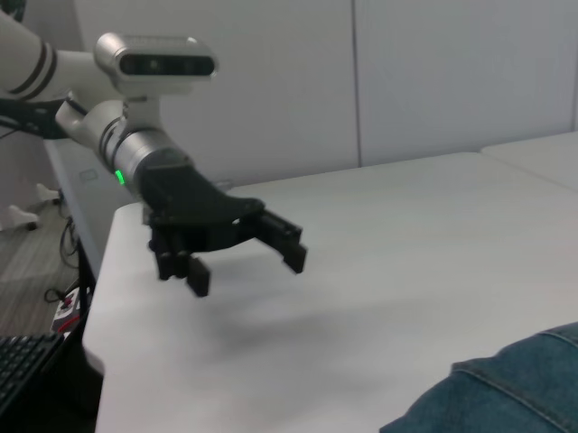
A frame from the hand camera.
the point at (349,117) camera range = 34.1 inches.
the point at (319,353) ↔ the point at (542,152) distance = 24.2 inches.
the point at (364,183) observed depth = 32.1 inches.
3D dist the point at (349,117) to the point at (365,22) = 5.6 inches.
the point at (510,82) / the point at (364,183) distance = 11.9 inches.
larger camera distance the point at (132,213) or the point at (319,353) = The point at (132,213).
